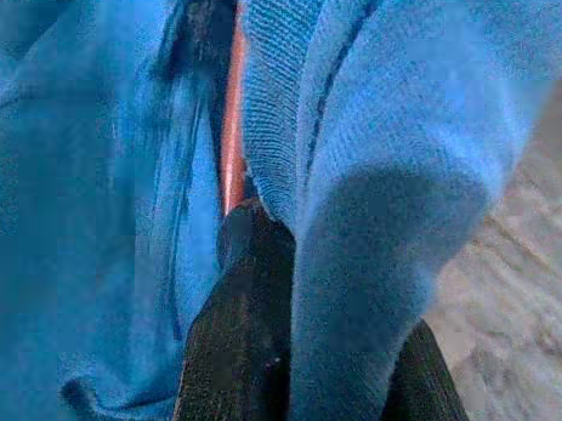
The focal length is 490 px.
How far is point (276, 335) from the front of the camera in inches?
2.43

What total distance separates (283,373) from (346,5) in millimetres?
45

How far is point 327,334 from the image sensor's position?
2.25 inches

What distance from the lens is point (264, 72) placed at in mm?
74

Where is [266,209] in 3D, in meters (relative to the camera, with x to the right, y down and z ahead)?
(-0.003, 0.000, 0.084)

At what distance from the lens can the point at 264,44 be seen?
0.071 metres

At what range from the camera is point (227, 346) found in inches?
2.40

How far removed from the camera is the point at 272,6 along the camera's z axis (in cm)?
6.8

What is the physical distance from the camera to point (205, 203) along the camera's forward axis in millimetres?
106

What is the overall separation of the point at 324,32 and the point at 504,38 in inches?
0.83

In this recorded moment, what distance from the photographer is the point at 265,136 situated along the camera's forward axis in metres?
0.080

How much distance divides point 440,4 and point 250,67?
0.098 feet

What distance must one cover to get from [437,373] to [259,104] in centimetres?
4.6

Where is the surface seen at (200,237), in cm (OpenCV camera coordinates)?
(-1.7, 0.6, 10.5)

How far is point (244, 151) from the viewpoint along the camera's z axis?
0.086m

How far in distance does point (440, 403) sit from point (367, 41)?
44mm

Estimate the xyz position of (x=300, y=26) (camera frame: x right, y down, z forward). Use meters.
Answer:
(0.003, -0.025, 0.068)
